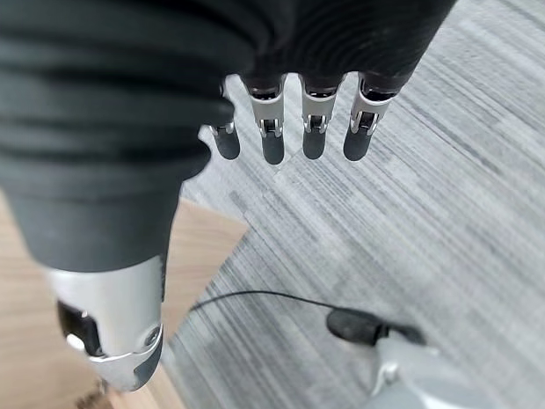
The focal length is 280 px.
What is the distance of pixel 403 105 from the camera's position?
25.75 inches

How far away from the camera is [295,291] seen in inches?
24.73

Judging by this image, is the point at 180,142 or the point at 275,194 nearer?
the point at 180,142

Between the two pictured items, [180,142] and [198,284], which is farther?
[198,284]

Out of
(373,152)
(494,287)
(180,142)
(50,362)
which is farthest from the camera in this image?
(373,152)

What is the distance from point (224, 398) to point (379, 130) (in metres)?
0.714

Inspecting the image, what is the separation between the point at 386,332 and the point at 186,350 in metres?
0.472

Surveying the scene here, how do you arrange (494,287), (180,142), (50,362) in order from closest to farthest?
(180,142) → (50,362) → (494,287)

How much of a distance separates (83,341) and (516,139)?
75.0cm

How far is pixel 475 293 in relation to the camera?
0.532 meters

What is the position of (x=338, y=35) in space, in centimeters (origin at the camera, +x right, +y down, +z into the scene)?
(1.5, -3.9, 6.7)

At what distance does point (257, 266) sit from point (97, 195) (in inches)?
24.76

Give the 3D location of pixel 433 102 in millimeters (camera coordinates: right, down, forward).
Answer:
(353, -223, 637)

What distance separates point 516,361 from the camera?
19.30 inches

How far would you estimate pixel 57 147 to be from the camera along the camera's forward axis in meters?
0.050

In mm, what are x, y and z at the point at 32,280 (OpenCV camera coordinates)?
(-256, 81, 282)

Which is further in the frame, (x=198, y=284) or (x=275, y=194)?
(x=275, y=194)

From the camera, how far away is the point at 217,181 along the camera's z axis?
0.757 metres

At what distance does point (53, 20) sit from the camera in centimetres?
3.9

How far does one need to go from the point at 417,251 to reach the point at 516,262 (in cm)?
16.3

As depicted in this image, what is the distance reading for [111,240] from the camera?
6.9 cm

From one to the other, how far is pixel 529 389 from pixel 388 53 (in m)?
0.680

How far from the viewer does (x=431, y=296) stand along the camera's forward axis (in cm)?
55.2
